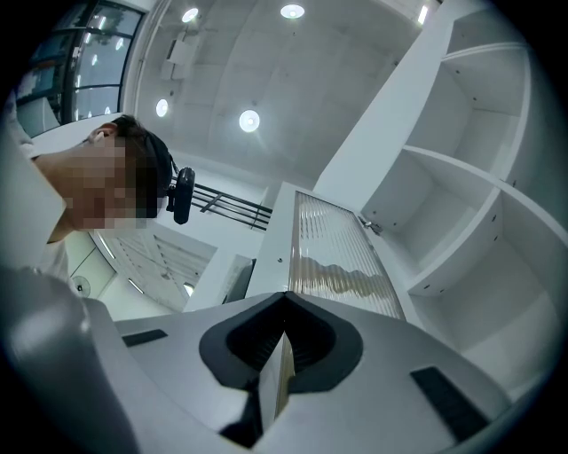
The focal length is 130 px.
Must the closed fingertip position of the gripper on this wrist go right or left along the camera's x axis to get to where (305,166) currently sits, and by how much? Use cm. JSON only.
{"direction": "right", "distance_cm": 69.5}

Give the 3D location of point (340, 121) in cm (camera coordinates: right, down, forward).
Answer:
(167.2, -318.6, 329.0)

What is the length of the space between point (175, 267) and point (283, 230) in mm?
3032

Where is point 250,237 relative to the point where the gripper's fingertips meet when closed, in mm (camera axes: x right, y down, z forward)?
(-411, 73, 1493)

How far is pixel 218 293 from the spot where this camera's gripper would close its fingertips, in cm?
116.3

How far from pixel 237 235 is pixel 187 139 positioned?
473.5cm

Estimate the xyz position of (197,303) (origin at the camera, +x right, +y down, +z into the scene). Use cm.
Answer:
(-69.3, 60.9, 86.7)

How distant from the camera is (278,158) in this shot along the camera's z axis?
13.425 feet

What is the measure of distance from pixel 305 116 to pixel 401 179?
4.292 meters

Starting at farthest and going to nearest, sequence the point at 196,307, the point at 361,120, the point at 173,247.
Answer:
1. the point at 173,247
2. the point at 361,120
3. the point at 196,307

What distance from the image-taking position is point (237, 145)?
3.854 m

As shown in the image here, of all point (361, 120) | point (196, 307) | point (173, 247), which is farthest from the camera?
point (173, 247)

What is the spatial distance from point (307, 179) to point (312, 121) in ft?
6.198

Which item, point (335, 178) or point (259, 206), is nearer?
point (335, 178)

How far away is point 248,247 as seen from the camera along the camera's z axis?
1.466 m

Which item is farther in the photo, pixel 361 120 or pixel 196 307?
pixel 361 120

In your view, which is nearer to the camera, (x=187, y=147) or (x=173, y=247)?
(x=173, y=247)

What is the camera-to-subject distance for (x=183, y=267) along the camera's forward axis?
2.130 meters

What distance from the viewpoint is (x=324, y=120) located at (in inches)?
130.89

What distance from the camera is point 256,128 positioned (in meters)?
2.719

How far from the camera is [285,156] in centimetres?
405.0

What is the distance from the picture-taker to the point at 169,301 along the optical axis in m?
3.069

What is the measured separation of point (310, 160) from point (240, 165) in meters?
2.346

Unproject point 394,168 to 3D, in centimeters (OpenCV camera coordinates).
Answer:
(35.5, -18.9, 34.5)

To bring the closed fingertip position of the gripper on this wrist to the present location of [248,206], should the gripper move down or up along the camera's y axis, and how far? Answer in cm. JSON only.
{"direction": "up", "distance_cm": 45.0}

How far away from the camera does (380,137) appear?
78.3cm

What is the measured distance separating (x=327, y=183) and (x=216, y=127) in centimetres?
423.1
